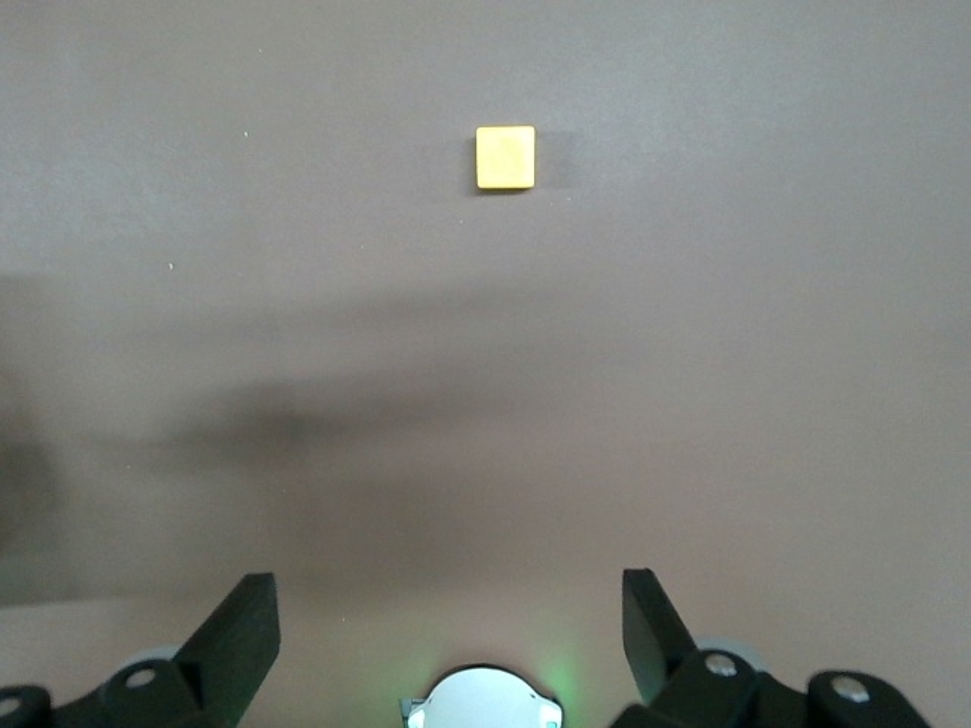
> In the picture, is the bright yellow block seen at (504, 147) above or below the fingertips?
above
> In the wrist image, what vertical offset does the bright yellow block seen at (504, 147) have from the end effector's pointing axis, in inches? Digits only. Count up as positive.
+8.2
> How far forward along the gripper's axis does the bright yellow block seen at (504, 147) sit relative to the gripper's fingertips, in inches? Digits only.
14.5
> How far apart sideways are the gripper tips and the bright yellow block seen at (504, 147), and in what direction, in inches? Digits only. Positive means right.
+1.1
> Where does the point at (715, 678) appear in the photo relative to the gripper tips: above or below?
below
